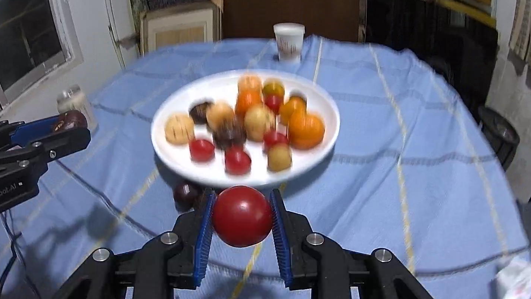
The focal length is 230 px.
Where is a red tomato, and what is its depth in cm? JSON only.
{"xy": [242, 215], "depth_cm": 10.1}
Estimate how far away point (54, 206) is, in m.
0.238
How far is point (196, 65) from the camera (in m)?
0.560
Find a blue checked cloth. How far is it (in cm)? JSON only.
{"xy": [412, 180], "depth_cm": 22.5}
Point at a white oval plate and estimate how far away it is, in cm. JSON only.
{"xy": [215, 87], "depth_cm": 39.7}
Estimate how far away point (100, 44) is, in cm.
122.5
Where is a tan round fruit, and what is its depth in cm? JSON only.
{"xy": [180, 124], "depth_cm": 29.0}
